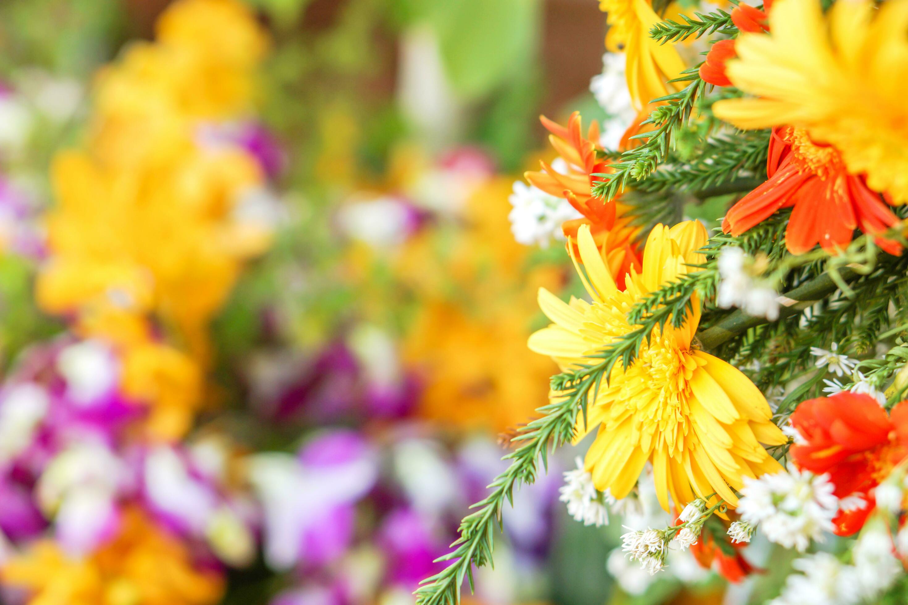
**Question:** Judging by the image, how wide do you think the white flower located at (x=790, y=506) is? Reply in plain English.
**Answer:** The width across the white flower located at (x=790, y=506) works out to 3.0 centimeters.

**Question:** Estimate the distance from the camera to the green stem located at (x=786, y=310). Reply in plain English.
**Answer:** The distance between the lens and the green stem located at (x=786, y=310) is 34.2 centimeters.

